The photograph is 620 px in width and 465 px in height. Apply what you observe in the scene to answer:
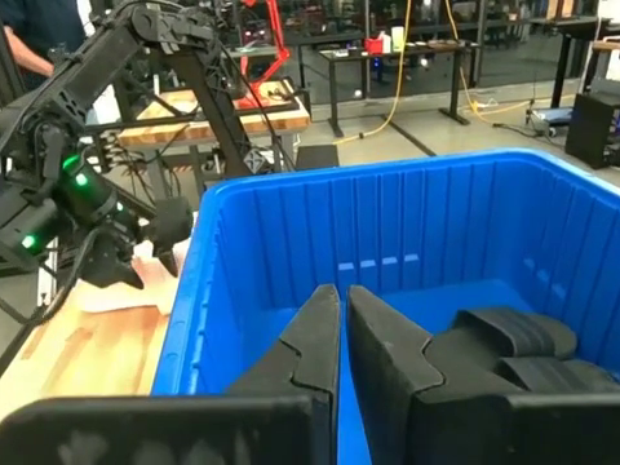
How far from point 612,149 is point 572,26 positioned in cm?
122.8

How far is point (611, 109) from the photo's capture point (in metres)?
3.017

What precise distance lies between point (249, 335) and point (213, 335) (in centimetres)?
22.7

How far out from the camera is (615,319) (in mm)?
429

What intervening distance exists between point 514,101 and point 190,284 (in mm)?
5580

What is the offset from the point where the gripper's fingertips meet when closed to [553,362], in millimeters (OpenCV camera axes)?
(234, 113, 312)

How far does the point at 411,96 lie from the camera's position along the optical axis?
205.85 inches

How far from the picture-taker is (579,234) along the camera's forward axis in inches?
18.68

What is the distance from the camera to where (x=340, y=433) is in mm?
428

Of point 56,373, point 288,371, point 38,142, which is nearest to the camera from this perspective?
point 288,371

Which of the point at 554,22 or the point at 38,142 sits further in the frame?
the point at 554,22

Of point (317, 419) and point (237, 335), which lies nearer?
point (317, 419)

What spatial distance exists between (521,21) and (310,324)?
5.742 meters

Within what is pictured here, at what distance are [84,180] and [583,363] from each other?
56.4cm

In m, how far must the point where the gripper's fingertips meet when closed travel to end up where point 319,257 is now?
0.474

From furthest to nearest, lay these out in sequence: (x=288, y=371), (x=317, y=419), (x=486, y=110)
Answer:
(x=486, y=110) > (x=288, y=371) > (x=317, y=419)

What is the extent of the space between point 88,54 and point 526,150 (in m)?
0.548

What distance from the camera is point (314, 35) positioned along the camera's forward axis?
14.774 ft

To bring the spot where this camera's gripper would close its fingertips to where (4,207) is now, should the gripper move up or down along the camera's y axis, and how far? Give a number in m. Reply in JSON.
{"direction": "up", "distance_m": 0.043}

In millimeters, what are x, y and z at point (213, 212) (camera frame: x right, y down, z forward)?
(-105, -22, 462)

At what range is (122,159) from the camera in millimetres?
1843

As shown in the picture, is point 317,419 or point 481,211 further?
point 481,211

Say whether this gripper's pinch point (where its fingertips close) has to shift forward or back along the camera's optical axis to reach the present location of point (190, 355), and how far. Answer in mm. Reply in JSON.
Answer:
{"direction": "forward", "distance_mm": 162}

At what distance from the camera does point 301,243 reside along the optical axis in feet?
1.873

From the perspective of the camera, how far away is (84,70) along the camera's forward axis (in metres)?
0.454

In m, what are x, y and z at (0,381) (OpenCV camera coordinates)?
(-0.392, 0.189, 0.533)

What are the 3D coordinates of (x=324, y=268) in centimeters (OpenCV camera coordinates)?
(2.1, 4.9, 59.1)
